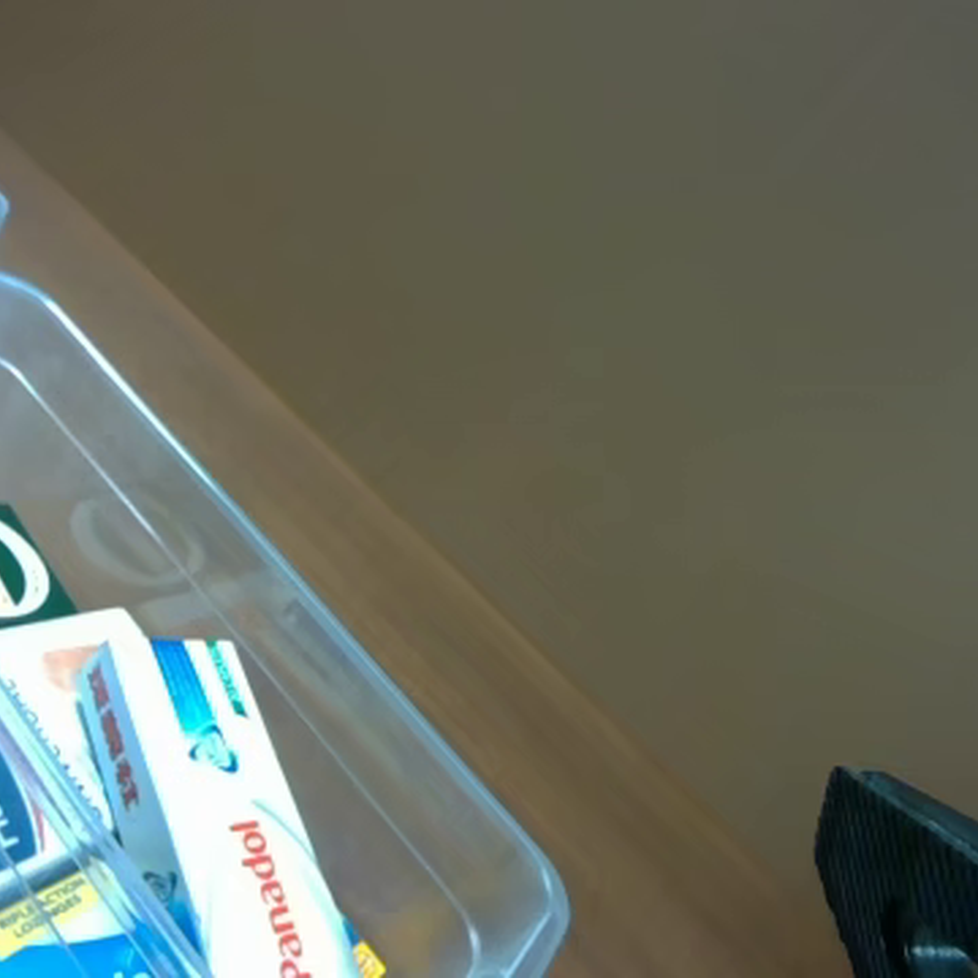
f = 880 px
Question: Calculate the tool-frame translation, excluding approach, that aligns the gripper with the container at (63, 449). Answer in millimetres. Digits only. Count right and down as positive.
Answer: (-145, 62)

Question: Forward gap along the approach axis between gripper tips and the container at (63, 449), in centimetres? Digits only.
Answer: 25.3

